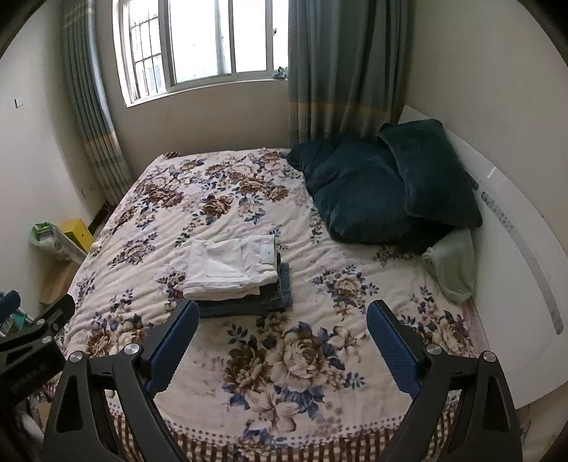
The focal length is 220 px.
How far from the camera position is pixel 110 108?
125.1cm

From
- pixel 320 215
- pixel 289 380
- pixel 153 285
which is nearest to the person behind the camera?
pixel 289 380

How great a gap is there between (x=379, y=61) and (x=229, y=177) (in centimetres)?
128.4

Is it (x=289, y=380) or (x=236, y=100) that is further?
(x=236, y=100)

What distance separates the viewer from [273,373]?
0.521 meters

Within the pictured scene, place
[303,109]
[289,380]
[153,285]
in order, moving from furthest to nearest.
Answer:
[303,109] → [153,285] → [289,380]

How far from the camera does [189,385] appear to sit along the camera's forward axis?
18.40 inches

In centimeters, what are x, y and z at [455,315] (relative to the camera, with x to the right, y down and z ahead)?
(64.9, 31.0, 60.4)

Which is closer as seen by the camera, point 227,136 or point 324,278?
point 324,278

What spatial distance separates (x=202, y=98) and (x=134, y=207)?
3.034ft

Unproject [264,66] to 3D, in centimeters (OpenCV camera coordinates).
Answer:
(-14.1, -124.2, 133.0)

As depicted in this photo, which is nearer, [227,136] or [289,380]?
[289,380]

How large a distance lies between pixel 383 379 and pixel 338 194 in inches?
27.67

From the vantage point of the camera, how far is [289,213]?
0.994m

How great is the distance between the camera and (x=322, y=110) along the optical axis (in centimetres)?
138.1

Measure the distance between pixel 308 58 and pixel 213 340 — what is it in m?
1.581

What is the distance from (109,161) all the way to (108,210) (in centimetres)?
56.2

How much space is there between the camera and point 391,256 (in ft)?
2.672

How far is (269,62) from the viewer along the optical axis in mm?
1289

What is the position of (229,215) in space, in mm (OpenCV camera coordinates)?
(-247, -70, 979)

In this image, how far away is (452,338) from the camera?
541 mm

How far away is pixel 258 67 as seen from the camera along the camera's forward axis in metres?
1.334

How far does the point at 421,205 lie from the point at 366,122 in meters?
1.002
